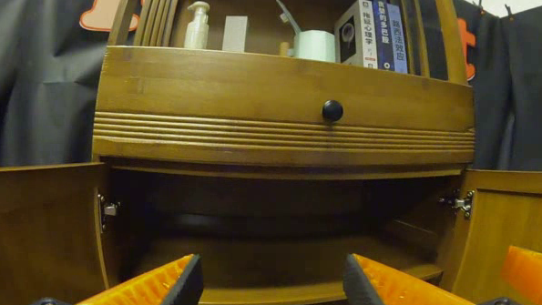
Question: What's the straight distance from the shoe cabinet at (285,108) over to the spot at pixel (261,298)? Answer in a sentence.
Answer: The Euclidean distance from the shoe cabinet at (285,108) to the spot at pixel (261,298) measures 293 mm.

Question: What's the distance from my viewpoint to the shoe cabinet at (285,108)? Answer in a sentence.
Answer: The camera is separated from the shoe cabinet at (285,108) by 323 mm.

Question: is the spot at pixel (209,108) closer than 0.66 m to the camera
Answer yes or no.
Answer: Yes

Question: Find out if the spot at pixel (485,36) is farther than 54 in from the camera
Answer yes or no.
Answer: No

